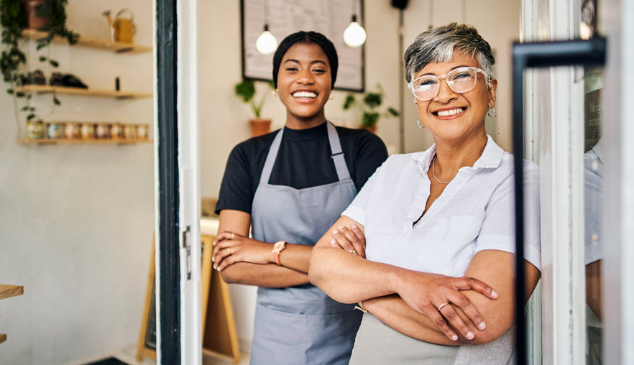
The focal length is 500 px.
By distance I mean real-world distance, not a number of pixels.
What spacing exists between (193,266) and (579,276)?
3.76ft

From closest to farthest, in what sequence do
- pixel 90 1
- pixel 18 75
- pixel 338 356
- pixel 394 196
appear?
pixel 394 196
pixel 338 356
pixel 18 75
pixel 90 1

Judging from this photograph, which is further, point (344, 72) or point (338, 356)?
point (344, 72)

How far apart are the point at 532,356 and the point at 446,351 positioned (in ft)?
0.91

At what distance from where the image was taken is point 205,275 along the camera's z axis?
10.0 ft

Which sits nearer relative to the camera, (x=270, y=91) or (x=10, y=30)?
(x=10, y=30)

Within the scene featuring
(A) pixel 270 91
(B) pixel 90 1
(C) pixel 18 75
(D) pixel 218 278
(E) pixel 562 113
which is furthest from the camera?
(A) pixel 270 91

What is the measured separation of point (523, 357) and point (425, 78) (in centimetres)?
83

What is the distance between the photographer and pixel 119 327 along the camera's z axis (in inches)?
97.9

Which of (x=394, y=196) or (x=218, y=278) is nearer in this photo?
(x=394, y=196)

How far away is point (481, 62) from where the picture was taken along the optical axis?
3.66 ft

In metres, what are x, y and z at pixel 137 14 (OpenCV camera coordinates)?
(-0.89, -0.83, 2.46)

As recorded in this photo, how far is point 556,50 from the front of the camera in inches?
14.7

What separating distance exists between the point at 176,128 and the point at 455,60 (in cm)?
89

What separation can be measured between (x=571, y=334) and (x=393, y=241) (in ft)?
1.43

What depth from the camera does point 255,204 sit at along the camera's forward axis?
165cm

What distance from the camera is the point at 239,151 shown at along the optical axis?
1.70 m

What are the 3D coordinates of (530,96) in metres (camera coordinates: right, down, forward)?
(0.48, -0.19, 1.12)

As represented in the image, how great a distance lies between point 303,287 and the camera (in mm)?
1558

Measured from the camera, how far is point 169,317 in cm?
158

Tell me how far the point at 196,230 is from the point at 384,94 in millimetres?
3572

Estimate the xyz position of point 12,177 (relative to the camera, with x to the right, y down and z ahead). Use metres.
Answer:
(-1.13, -0.02, 1.84)

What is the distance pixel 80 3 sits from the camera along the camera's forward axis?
2.37m
